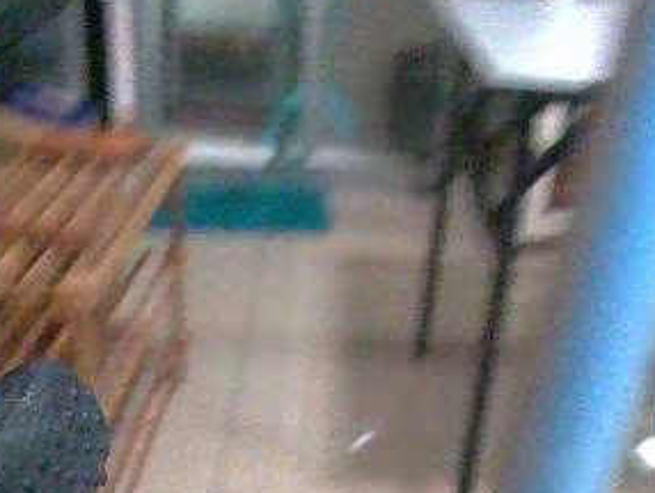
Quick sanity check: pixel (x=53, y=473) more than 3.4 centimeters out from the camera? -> yes
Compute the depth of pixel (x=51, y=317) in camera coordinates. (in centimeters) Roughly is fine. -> Around 121 centimeters.
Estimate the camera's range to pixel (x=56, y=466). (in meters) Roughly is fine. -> Roughly 0.08 meters.
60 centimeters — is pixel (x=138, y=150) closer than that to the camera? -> no
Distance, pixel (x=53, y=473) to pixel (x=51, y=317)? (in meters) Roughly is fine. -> The distance is about 1.17 meters.
